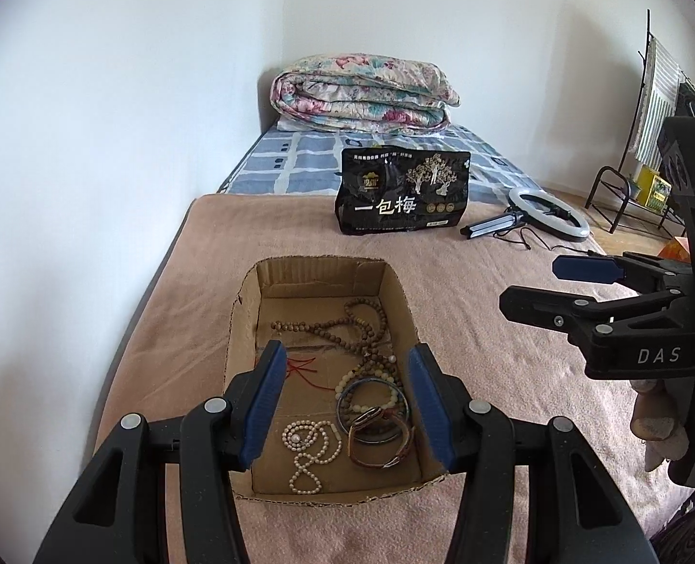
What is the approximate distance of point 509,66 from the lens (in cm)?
120.1

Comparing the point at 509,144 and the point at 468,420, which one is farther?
the point at 509,144

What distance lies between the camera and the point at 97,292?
0.27 m

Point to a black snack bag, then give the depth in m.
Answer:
[402, 194], 0.484 m

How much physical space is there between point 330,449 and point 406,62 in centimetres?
121.8

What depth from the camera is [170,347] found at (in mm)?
307

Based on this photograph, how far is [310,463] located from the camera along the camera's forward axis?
22.8 cm

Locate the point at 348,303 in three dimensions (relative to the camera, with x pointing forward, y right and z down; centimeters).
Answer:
(37.1, 0.1, 2.6)

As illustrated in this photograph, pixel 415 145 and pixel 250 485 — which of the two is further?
pixel 415 145

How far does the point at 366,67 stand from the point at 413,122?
299 mm

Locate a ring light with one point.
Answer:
(549,216)

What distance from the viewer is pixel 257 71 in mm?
843

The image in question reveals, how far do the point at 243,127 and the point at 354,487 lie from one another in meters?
0.95

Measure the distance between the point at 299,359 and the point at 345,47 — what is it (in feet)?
5.10

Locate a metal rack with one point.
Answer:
[633, 196]

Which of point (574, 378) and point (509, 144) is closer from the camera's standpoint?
point (574, 378)

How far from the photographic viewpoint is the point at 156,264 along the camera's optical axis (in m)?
0.41

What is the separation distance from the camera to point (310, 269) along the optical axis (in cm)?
35.9

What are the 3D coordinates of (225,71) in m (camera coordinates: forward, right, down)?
(0.575, -0.314, -0.538)

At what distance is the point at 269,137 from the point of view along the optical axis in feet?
3.25

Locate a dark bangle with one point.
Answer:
[375,413]

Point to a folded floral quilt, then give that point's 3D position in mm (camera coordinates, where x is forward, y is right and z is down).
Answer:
[364, 93], at (965, 65, -715)

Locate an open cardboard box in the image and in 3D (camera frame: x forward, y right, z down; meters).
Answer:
(243, 317), at (0.302, -0.110, 0.038)
